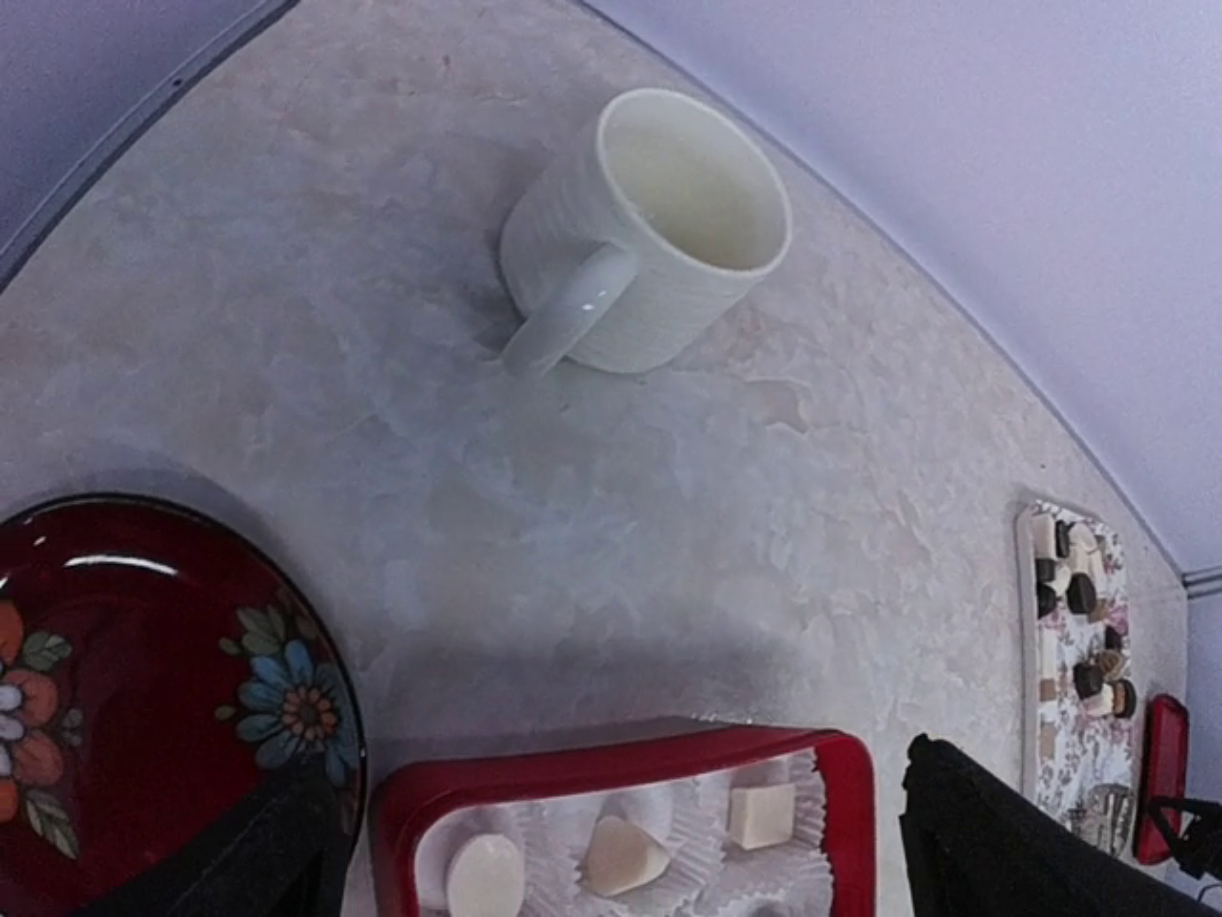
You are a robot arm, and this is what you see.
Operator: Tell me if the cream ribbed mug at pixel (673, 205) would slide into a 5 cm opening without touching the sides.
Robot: no
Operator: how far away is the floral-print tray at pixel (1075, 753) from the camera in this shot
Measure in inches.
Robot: roughly 16.4 in
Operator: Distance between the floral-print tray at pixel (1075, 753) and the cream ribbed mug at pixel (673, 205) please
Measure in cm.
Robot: roughly 50.7 cm
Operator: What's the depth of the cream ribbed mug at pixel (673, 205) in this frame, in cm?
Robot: roughly 29.2 cm
